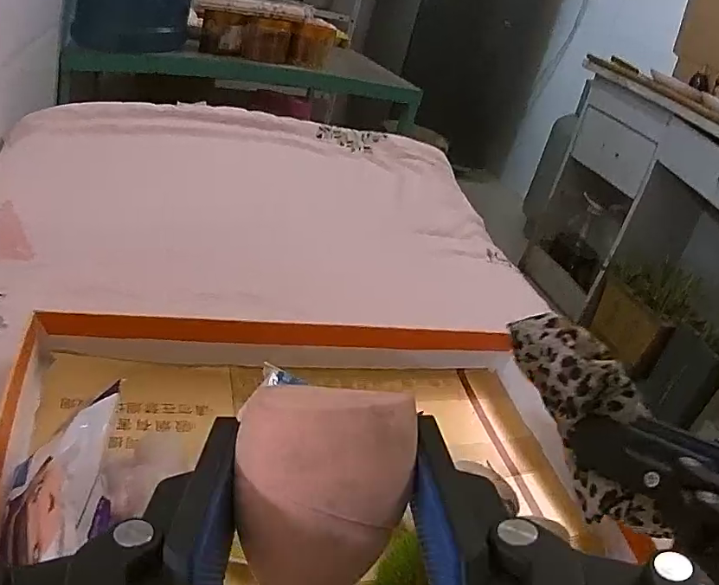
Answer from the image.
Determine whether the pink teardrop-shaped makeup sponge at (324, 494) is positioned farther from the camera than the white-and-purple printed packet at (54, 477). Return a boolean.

False

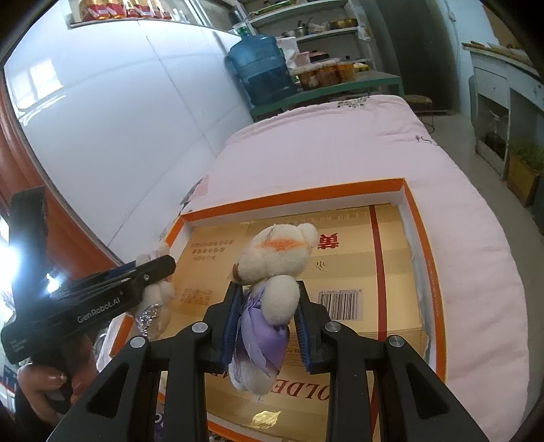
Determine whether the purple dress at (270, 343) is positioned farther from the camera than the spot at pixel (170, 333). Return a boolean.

False

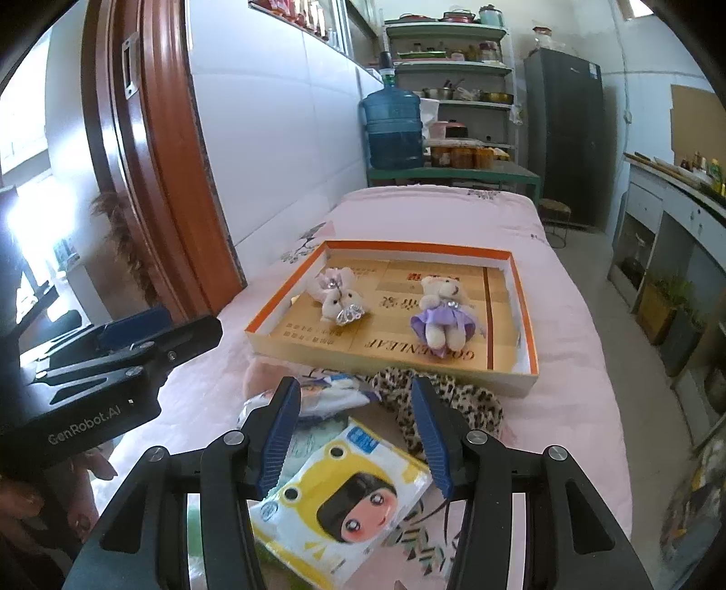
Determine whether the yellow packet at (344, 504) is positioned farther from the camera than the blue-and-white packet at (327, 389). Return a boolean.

False

